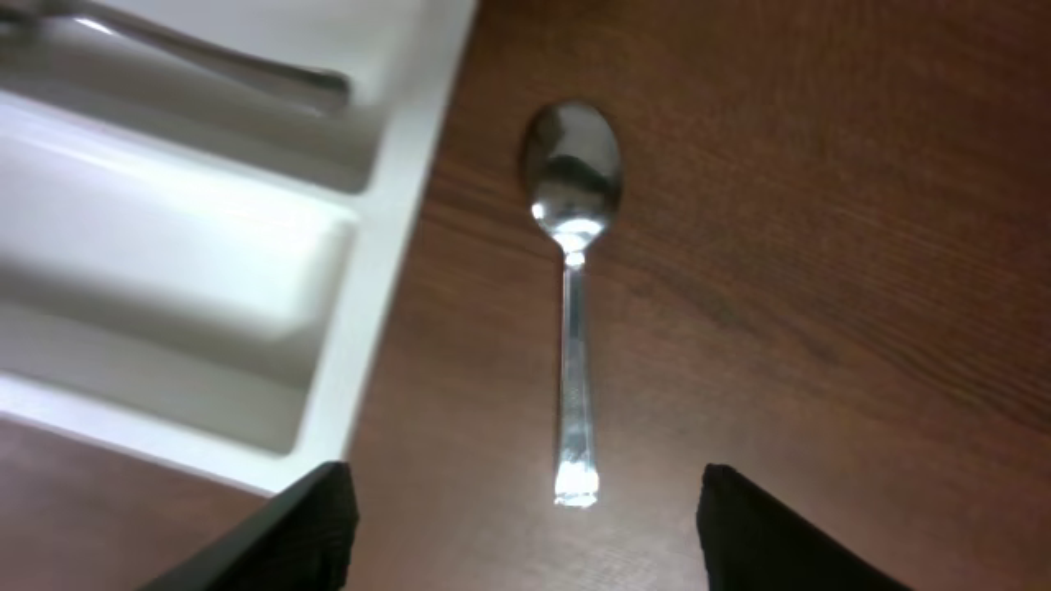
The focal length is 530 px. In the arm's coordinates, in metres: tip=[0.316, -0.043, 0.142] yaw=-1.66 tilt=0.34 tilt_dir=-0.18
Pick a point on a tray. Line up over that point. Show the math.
Tray: pixel (403, 183)
Spot straight below the gripper: (511, 340)
Offset right in the image ≈ -0.040 m
Offset up in the image ≈ 0.067 m
Image right, in the arm's axes = (cos(yaw), sin(yaw)) = (cos(-1.66), sin(-1.66)) = (-0.089, -0.996)
Image up, in the arm's axes = (-sin(yaw), cos(yaw)) = (0.996, -0.089)
Move = offset right × image right + offset up × image up = -0.040 × (-0.089, -0.996) + 0.067 × (0.996, -0.089) = (0.070, 0.034) m
Goal = tip + move = (0.316, -0.043) + (0.070, 0.034) = (0.386, -0.009) m
Length of the move = √(0.070² + 0.034²) = 0.078 m
Lined up before moving (within 0.02 m)? 0.078 ≥ 0.02, so no
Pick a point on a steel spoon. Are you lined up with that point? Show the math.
Steel spoon: pixel (570, 296)
Spot straight below the gripper: (511, 340)
Offset right in the image ≈ 0.027 m
Offset up in the image ≈ 0.022 m
Image right, in the arm's axes = (cos(yaw), sin(yaw)) = (cos(-1.66), sin(-1.66)) = (-0.089, -0.996)
Image up, in the arm's axes = (-sin(yaw), cos(yaw)) = (0.996, -0.089)
Move = offset right × image right + offset up × image up = 0.027 × (-0.089, -0.996) + 0.022 × (0.996, -0.089) = (0.020, -0.029) m
Goal = tip + move = (0.316, -0.043) + (0.020, -0.029) = (0.336, -0.072) m
Length of the move = √(0.020² + (-0.029)²) = 0.035 m
Lined up (within 0.02 m)? 0.035 ≥ 0.02, so no
